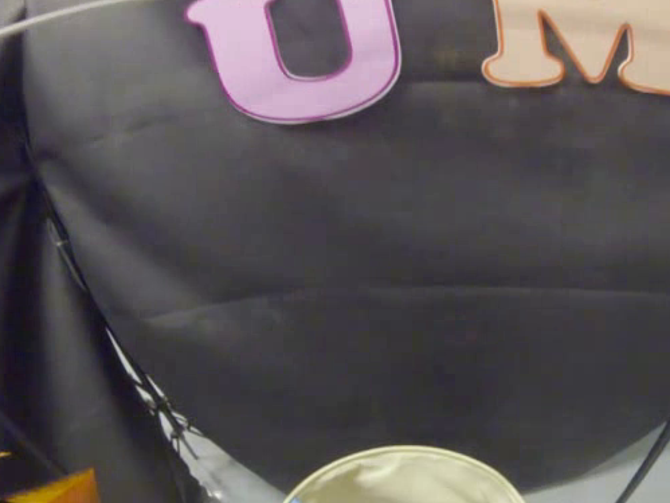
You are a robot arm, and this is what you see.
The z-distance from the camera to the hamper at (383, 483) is 63 cm.
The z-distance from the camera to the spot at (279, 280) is 67 cm.
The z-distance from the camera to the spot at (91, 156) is 59 cm.
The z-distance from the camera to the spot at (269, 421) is 80 cm.
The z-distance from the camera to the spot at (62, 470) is 61 cm.
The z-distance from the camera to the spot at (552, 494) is 86 cm.
